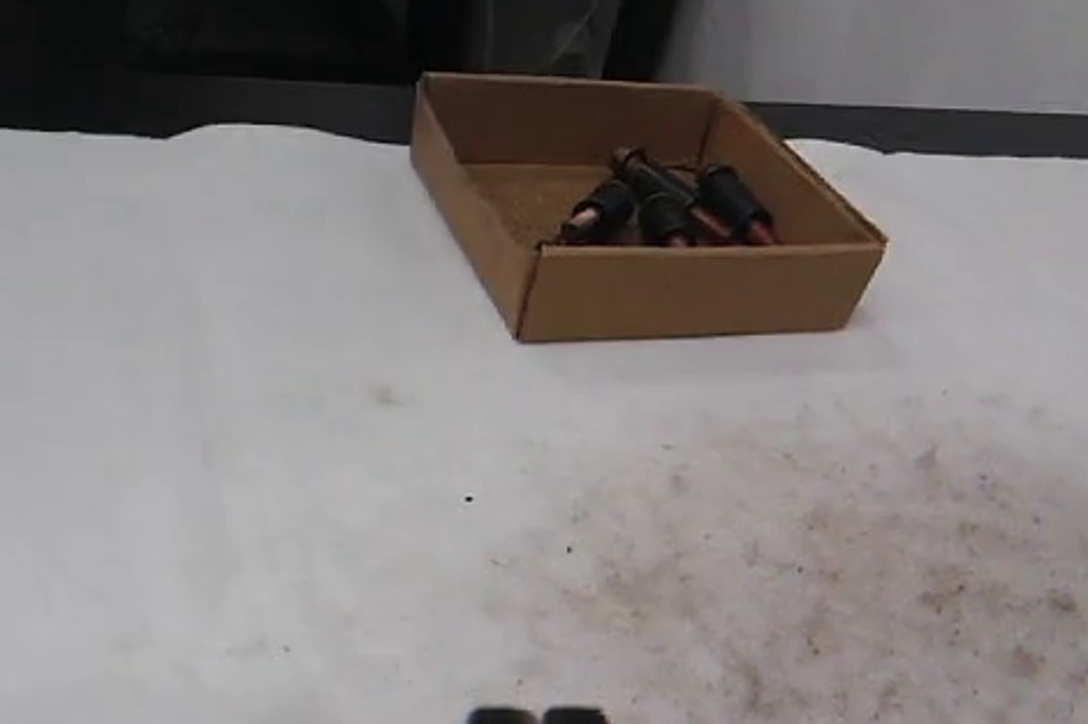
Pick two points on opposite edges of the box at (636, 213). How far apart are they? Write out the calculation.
True size ≈ 18.0 cm
Edges: (438, 206), (870, 222)
Size in the image = √((870 - 438)² + (222 - 206)²) = 432 px
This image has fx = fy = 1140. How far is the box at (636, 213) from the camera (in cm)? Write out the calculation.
Distance from the camera = focal length · true size / size in the image = 1140 · 18.0 / 432 = 47.5 cm
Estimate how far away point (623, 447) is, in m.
0.388
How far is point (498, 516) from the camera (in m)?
0.347
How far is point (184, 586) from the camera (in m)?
0.302
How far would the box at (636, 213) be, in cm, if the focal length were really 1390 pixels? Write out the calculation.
Distance from the camera = focal length · true size / size in the image = 1390 · 18.0 / 432 = 57.9 cm
